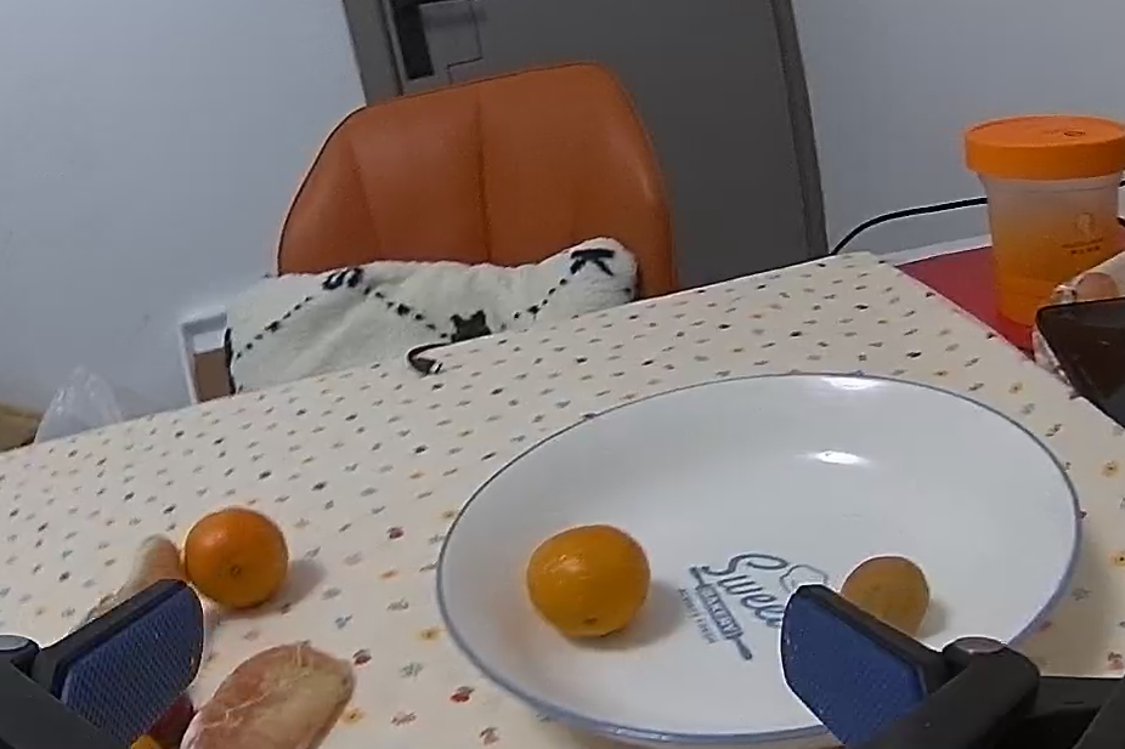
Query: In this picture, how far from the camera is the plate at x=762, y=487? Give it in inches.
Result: 13
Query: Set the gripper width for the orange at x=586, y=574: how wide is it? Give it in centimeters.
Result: 4
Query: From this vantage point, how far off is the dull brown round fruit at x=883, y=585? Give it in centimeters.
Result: 25
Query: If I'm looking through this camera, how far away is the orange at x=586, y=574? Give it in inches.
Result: 11
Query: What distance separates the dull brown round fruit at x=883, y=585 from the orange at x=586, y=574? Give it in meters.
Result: 0.09
